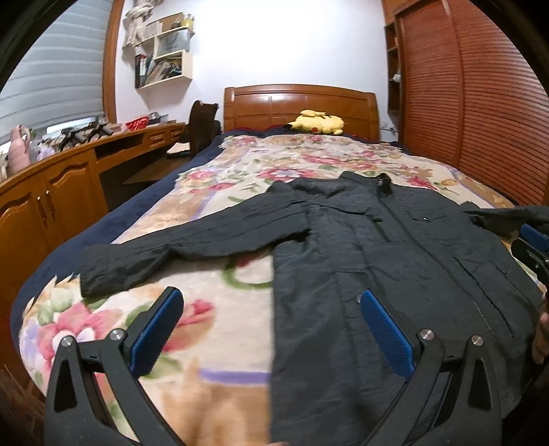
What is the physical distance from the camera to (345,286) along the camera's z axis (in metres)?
0.238

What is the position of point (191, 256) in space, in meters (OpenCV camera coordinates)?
(-0.115, 0.041, 0.284)

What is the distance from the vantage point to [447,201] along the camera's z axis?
17.97 inches

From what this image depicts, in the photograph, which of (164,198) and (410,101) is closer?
(164,198)

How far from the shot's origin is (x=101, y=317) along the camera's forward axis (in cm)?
18.4

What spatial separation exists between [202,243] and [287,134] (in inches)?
56.44

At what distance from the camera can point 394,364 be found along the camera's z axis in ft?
0.206

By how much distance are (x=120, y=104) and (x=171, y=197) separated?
62.61 inches

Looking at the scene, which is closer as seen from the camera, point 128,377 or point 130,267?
point 128,377

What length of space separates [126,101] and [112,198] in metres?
1.075

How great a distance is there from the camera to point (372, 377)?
127 mm

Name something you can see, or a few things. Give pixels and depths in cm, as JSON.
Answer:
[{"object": "floral bedspread", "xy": [241, 285], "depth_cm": 26.6}, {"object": "black zip-front jacket", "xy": [377, 260], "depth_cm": 27.3}]

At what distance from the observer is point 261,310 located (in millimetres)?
224

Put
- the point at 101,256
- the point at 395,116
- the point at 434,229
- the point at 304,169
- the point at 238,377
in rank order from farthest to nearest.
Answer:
the point at 395,116 → the point at 304,169 → the point at 434,229 → the point at 101,256 → the point at 238,377

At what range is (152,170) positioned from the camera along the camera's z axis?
1.213 meters

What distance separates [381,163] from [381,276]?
35.81 inches

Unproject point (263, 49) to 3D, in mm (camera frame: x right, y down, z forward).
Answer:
(-84, -1680, 1459)

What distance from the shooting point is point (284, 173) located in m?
0.727
